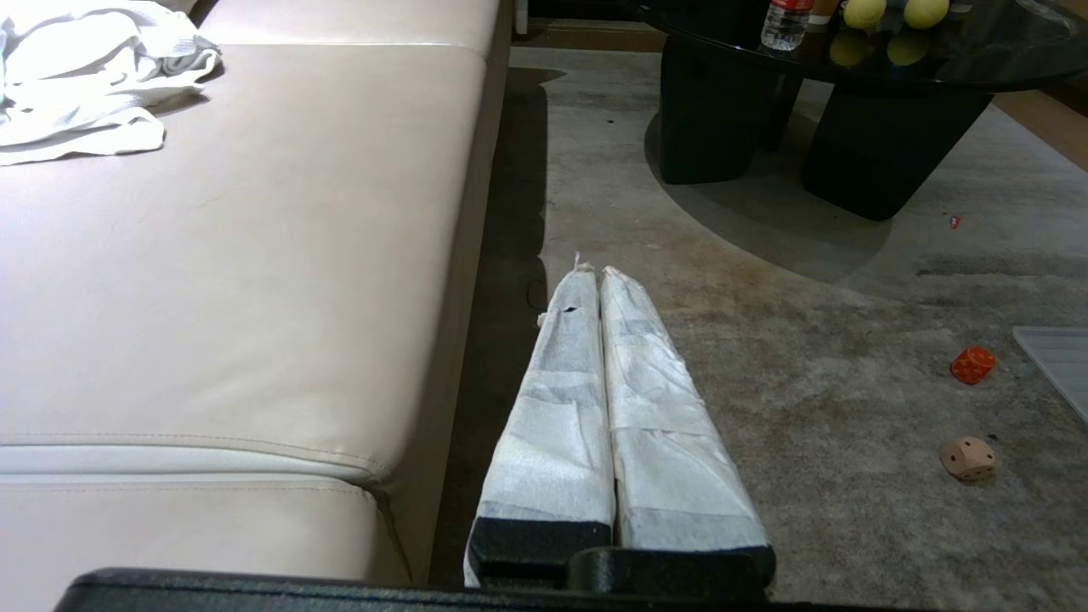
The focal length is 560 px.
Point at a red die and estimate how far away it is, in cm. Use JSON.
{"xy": [972, 365], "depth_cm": 95.5}
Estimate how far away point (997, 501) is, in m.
0.823
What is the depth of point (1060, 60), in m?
0.906
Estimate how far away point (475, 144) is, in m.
0.731
